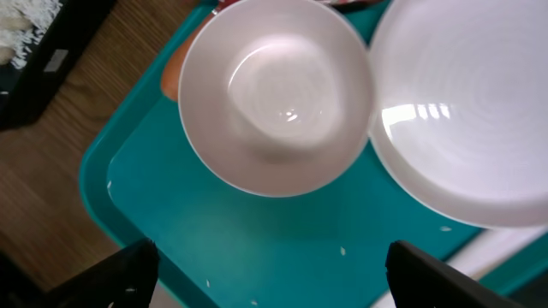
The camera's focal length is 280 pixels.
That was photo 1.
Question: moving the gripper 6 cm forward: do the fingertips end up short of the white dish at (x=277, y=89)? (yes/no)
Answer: Yes.

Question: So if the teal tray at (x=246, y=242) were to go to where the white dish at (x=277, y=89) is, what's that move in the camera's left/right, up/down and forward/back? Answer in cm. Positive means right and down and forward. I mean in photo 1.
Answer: +2.5, -12.0, -2.8

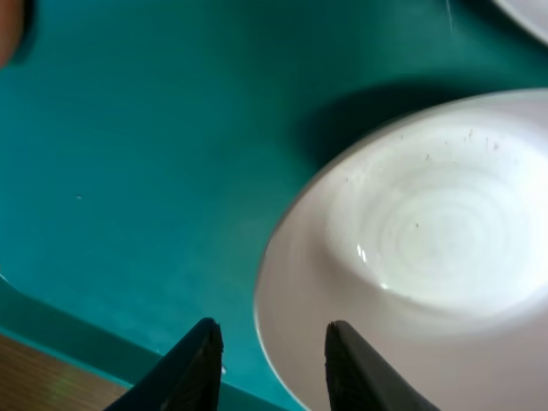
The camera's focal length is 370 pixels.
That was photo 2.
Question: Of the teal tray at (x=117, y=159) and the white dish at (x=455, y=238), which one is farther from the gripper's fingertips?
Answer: teal tray

